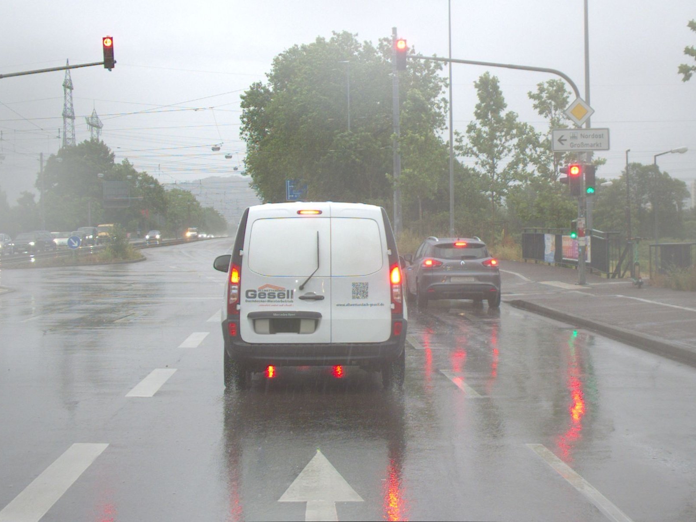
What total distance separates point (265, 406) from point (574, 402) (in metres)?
27.0

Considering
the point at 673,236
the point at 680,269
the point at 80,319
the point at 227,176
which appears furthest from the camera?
the point at 80,319

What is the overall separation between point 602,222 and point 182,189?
33.5 m

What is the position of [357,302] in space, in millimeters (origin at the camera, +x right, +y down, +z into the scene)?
(90, 384, 13669)

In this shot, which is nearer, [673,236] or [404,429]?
[404,429]

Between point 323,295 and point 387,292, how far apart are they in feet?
1.92

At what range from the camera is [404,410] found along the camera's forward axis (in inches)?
524

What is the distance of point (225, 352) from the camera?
13.6 meters

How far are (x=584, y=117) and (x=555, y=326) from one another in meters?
5.59

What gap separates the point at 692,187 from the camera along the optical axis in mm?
38971

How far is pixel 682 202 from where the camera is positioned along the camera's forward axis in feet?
128

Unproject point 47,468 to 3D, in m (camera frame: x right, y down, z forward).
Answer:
(-1.89, 1.30, 9.42)

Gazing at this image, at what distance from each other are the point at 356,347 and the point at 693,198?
2698 centimetres

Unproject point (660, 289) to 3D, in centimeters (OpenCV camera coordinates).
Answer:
(733, 65, 3482)

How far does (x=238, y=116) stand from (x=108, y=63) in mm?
26382

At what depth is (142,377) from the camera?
13.6 m

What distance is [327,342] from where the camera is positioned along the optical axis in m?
13.6

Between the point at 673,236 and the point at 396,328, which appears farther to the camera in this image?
the point at 673,236

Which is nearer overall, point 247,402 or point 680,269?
point 247,402

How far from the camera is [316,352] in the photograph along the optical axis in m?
13.6

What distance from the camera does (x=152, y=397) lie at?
44.7 feet

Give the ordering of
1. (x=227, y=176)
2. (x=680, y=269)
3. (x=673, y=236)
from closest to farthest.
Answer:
(x=227, y=176) < (x=680, y=269) < (x=673, y=236)

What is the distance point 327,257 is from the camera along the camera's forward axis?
13.7m
